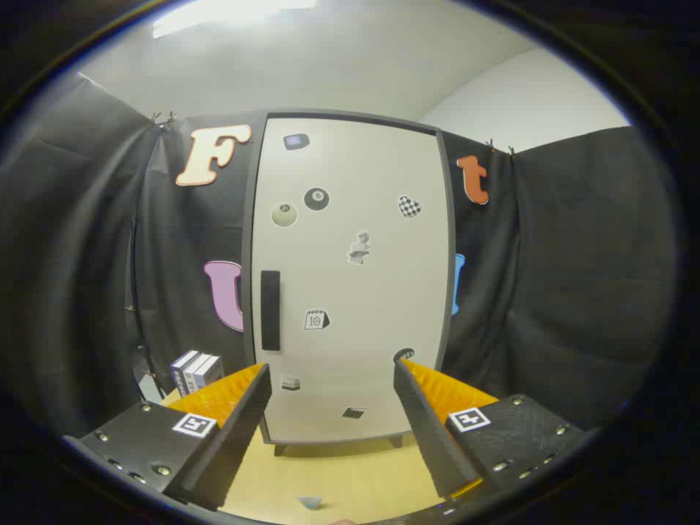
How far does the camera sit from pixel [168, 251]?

approximately 668 millimetres

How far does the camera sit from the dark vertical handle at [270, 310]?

approximately 356 millimetres

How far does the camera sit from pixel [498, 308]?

approximately 918 millimetres

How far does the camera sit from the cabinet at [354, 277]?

approximately 386 millimetres

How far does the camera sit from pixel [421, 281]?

approximately 406 millimetres

